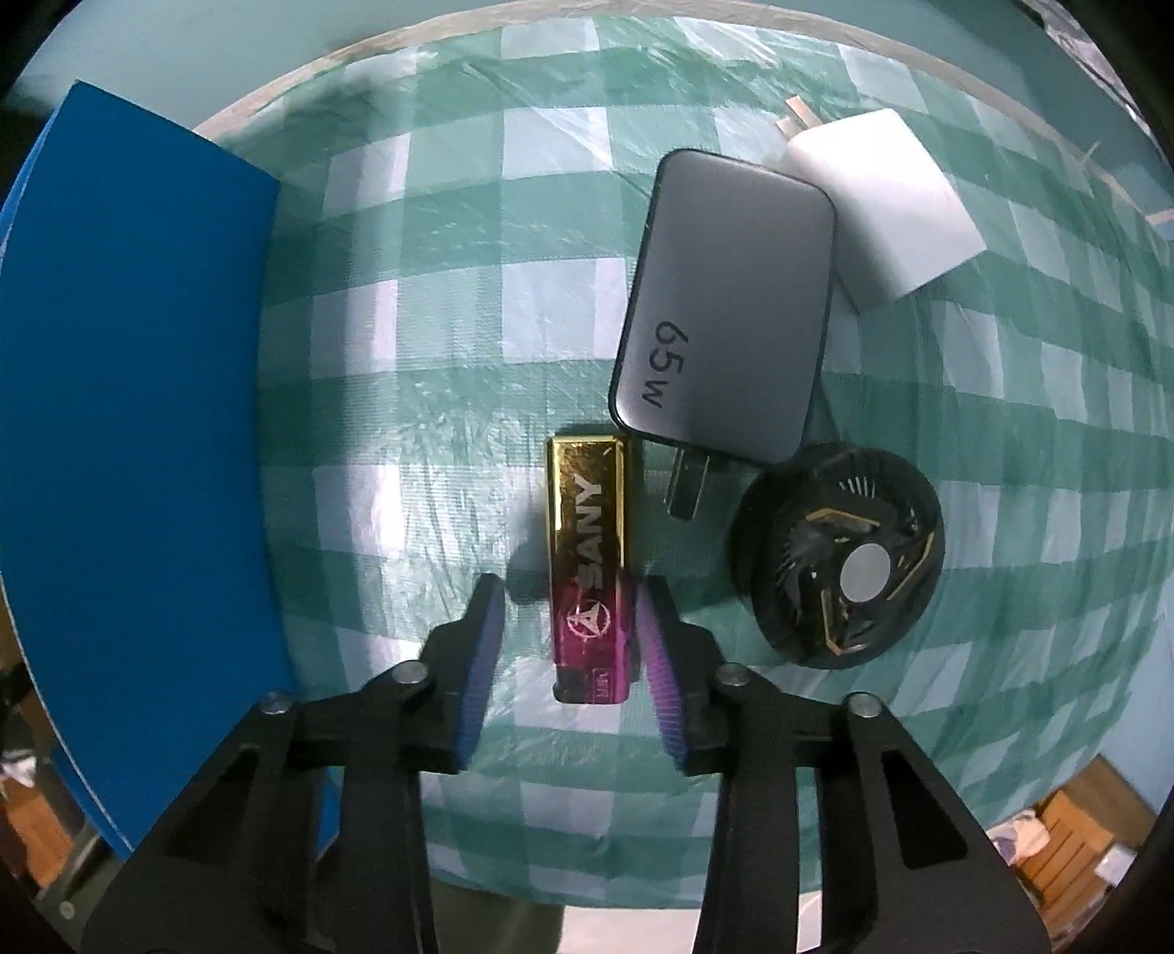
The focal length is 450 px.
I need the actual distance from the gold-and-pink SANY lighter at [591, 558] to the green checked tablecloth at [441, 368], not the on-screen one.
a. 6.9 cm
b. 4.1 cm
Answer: a
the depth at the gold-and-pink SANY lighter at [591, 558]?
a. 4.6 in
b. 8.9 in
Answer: a
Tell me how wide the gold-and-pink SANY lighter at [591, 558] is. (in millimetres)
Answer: 19 mm.
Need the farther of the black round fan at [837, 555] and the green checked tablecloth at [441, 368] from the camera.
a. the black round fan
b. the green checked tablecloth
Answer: b
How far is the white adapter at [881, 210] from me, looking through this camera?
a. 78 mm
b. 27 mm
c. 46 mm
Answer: a
